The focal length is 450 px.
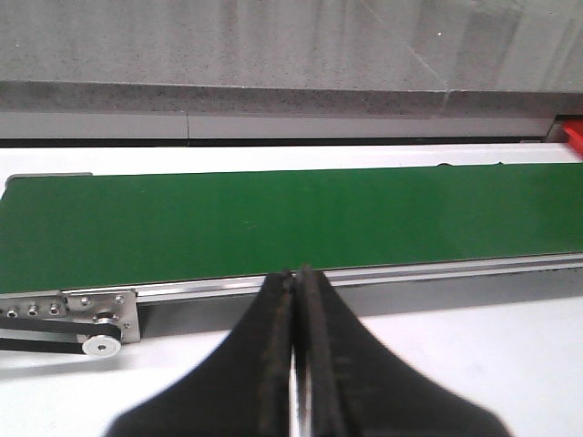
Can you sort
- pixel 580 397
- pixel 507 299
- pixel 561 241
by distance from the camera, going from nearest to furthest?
pixel 580 397 < pixel 561 241 < pixel 507 299

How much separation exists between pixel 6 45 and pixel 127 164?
24.3 cm

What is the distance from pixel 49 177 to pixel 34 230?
0.077 m

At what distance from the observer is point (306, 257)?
400mm

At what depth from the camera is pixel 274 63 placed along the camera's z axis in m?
0.676

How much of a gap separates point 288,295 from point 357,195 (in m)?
0.380

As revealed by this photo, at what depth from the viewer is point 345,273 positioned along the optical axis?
1.296 feet

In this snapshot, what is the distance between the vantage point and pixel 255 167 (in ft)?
2.042

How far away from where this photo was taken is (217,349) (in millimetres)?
79

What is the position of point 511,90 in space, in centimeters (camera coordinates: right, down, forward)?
(32.8, -16.2, 67.5)

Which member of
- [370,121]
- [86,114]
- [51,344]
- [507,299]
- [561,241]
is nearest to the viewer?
[51,344]

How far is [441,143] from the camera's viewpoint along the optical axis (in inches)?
28.65

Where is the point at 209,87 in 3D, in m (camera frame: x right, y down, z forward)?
(-0.109, -0.147, 0.594)

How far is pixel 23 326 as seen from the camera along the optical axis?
32.9 cm

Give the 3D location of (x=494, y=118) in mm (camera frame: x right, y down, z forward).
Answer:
(318, -126, 710)

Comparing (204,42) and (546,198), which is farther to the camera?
(204,42)

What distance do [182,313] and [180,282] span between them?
2.79 inches

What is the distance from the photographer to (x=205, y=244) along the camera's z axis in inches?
15.75

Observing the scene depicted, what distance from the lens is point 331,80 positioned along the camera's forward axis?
64.4cm

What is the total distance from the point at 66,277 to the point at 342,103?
0.425 metres

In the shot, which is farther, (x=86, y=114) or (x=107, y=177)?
(x=86, y=114)

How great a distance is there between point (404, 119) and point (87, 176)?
1.483 ft

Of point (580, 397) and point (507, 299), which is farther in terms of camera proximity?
point (507, 299)
